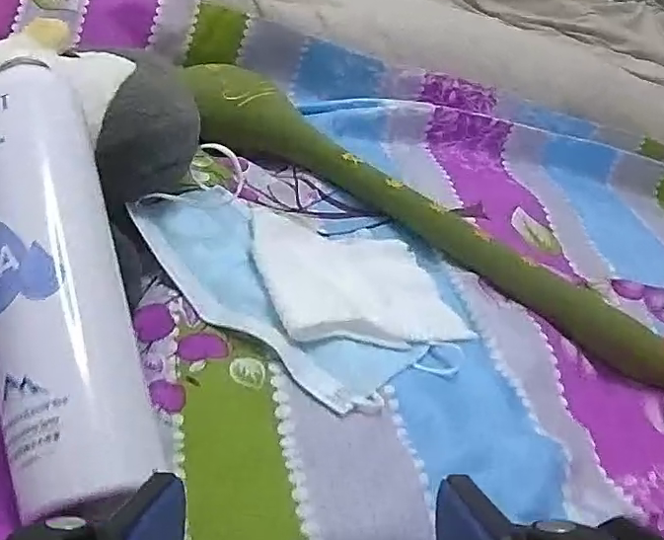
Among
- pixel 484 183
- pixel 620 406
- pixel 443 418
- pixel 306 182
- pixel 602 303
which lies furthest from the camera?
pixel 484 183

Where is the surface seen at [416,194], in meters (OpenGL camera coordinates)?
(0.061, 0.054, -0.531)

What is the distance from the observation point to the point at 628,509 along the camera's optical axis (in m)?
0.335

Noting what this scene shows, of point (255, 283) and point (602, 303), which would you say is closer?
point (255, 283)

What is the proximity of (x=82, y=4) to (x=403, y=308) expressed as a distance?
1.356ft

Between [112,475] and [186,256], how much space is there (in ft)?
0.647

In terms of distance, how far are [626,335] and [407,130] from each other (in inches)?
11.60

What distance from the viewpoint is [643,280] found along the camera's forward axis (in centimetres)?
56.3

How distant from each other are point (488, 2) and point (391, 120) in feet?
1.735

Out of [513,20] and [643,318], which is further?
[513,20]

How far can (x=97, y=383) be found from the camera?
0.858ft

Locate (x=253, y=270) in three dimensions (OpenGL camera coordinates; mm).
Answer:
(-47, 0, -439)

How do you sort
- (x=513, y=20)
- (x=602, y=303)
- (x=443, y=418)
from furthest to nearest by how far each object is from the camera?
(x=513, y=20) > (x=602, y=303) > (x=443, y=418)

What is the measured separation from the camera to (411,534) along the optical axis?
301 mm

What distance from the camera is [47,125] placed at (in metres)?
0.317

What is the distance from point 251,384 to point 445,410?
0.334 ft

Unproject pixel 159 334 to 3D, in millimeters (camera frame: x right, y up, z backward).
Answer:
(-91, -33, -382)

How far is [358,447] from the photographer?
1.124ft

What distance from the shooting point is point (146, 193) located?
41.6 cm

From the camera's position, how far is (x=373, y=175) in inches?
21.40

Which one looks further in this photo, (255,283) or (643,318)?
(643,318)

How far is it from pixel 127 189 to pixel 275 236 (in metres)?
0.103

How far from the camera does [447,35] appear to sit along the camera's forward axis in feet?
2.418
